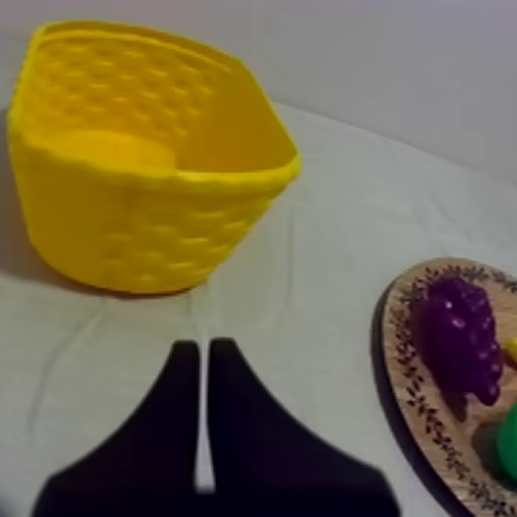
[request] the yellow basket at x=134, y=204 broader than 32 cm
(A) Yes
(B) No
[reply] (B)
